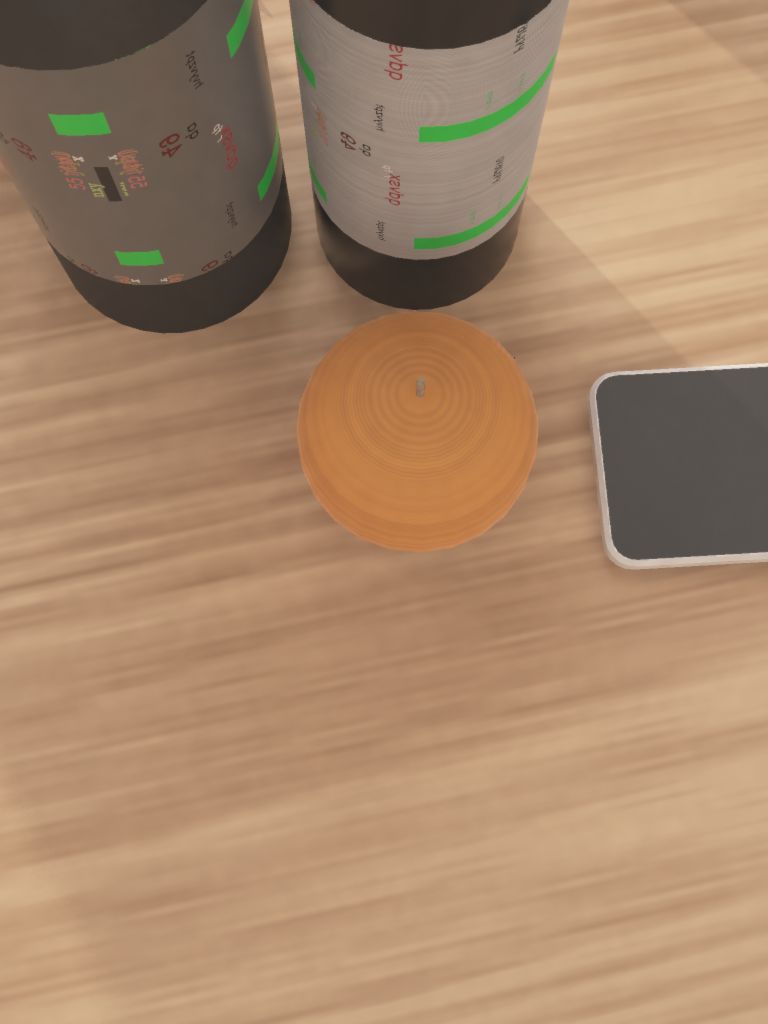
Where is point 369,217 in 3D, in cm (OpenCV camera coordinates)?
(-0.5, -9.4, 37.0)

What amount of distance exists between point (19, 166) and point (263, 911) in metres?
0.240

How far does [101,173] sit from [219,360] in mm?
111

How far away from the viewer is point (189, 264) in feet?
1.243

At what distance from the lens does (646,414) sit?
1.341 ft

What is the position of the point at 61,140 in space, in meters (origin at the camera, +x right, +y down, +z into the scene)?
(-0.085, -0.097, 0.305)

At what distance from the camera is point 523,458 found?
35.9 centimetres

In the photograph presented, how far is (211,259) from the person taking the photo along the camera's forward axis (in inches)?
15.05

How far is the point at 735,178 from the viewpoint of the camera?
441 millimetres

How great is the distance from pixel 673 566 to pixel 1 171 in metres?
0.290

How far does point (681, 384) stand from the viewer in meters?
0.411

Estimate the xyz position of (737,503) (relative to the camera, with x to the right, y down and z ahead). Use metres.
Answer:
(0.122, -0.003, 0.400)

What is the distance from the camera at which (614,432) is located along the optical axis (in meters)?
0.407

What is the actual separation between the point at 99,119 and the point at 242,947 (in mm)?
252

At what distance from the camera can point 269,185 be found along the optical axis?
0.381 m

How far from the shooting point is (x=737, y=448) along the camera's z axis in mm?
405

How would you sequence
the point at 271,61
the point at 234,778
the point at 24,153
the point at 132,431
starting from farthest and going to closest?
1. the point at 271,61
2. the point at 132,431
3. the point at 234,778
4. the point at 24,153

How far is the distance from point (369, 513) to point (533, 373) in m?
0.103

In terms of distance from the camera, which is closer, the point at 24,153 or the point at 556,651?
the point at 24,153

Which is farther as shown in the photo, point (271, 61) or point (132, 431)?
point (271, 61)

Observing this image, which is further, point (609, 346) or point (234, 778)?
point (609, 346)

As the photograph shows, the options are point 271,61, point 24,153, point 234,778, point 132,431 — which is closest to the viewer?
point 24,153

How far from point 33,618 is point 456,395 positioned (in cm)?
16.8
